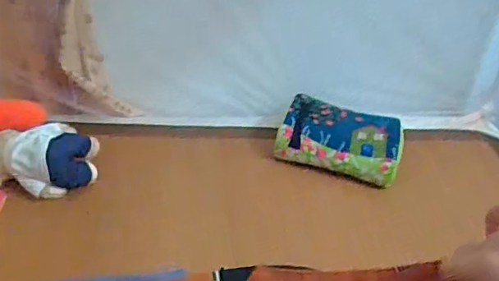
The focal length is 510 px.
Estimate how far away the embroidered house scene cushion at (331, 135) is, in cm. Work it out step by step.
Edge pixels: (280, 125), (401, 158)
Actual size ≈ 36.4 cm
Size in the image = √((401 − 280)² + (158 − 125)²) = 125 px
Depth = focal length × actual size ÷ size in the image = 510 × 36.4 ÷ 125 = 148.5 cm
